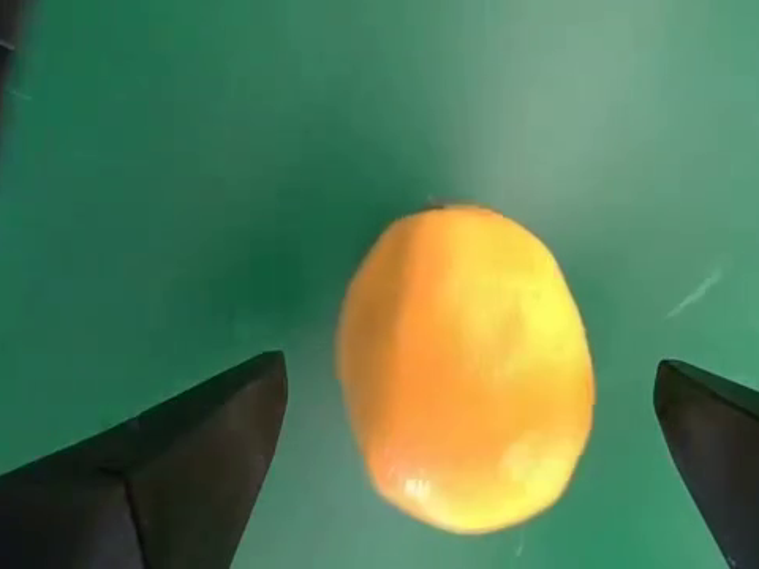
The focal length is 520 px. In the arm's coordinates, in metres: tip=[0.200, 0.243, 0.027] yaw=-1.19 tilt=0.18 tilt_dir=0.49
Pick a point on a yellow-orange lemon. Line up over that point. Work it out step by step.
Yellow-orange lemon: pixel (465, 372)
Where the gripper would land: (479, 374)
Offset right in the image ~ -0.004 m
Offset up in the image ~ 0.007 m
Image right, in the arm's axes = (cos(yaw), sin(yaw)) = (cos(-1.19), sin(-1.19)) = (0.372, -0.928)
Image up, in the arm's axes = (-sin(yaw), cos(yaw)) = (0.928, 0.372)
Move = offset right * image right + offset up * image up = -0.004 * (0.372, -0.928) + 0.007 * (0.928, 0.372) = (0.005, 0.006) m
New position = tip + move = (0.200, 0.243) + (0.005, 0.006) = (0.205, 0.249) m
Distance to move = sqrt(0.005**2 + 0.006**2) = 0.008 m
Lined up before moving (within 0.02 m)? 0.008 < 0.02, so yes
